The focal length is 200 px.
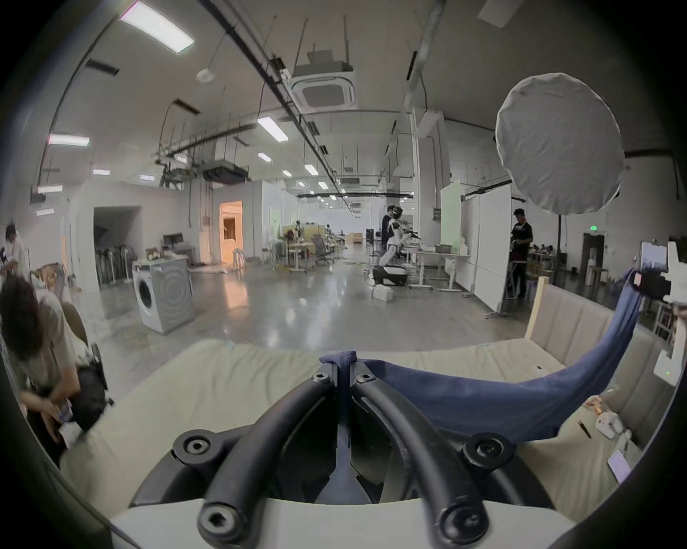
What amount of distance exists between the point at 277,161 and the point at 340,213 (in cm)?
311.5

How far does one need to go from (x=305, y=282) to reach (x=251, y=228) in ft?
11.668

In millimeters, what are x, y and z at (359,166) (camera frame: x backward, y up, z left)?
(-6947, 4116, -587)

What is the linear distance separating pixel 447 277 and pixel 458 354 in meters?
4.065

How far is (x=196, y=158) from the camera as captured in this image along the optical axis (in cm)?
506.0

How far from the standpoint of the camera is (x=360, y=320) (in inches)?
94.68

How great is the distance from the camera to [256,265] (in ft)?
20.166

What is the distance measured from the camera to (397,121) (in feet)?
15.975

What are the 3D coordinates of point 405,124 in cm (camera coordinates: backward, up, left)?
(-516.9, 481.7, -196.3)

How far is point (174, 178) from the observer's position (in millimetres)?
4794

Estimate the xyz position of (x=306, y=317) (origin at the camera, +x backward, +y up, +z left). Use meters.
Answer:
(-2.486, -0.530, 0.467)

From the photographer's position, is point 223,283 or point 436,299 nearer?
point 436,299

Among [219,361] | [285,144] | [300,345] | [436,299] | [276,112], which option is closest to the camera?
[219,361]

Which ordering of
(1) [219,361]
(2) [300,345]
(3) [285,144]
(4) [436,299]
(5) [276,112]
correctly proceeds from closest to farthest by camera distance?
(1) [219,361] → (2) [300,345] → (4) [436,299] → (5) [276,112] → (3) [285,144]

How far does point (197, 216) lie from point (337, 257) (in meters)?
5.092

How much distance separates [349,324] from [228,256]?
5.886 meters

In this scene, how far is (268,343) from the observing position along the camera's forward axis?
1.838 m

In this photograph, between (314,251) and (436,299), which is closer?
(436,299)

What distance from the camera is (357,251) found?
6.565 meters

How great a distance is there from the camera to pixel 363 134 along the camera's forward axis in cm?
613.0

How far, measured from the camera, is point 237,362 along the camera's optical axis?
31.49 inches

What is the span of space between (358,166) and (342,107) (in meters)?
4.548

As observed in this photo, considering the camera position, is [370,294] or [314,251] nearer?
[370,294]
